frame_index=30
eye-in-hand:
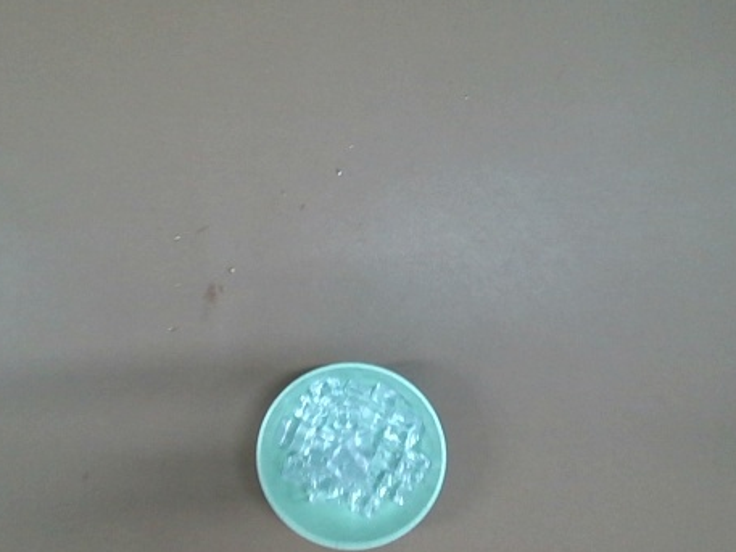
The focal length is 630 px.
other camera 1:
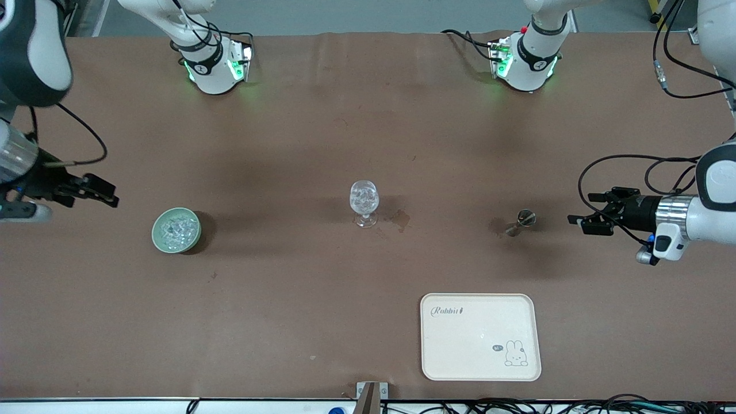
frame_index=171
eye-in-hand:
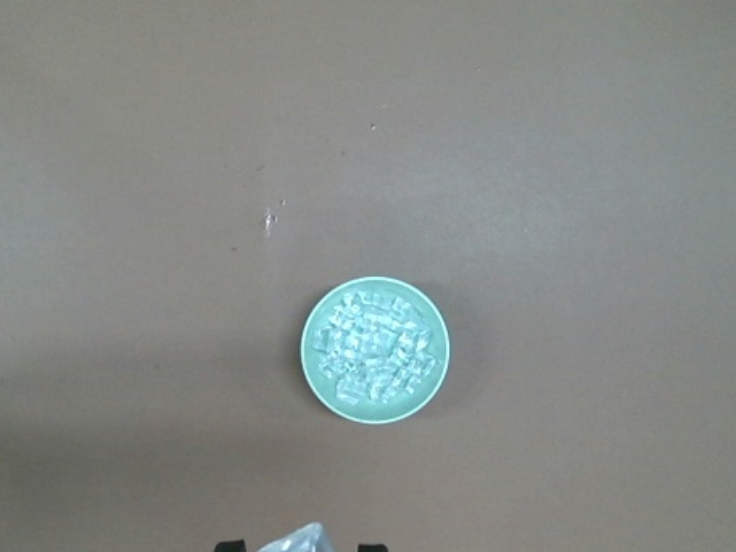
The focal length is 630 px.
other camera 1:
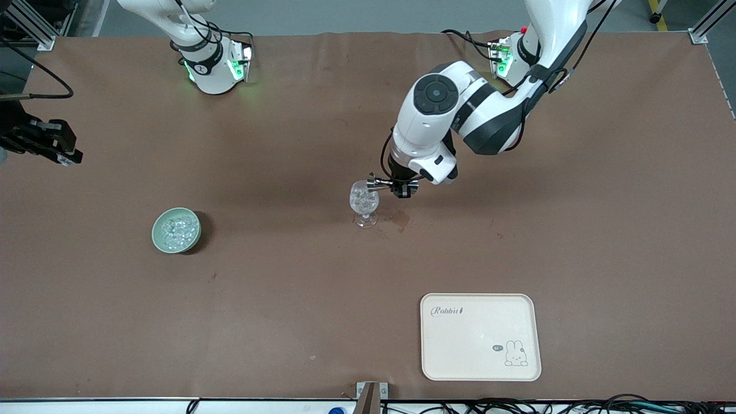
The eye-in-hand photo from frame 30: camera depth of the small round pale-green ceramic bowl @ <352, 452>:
47 centimetres
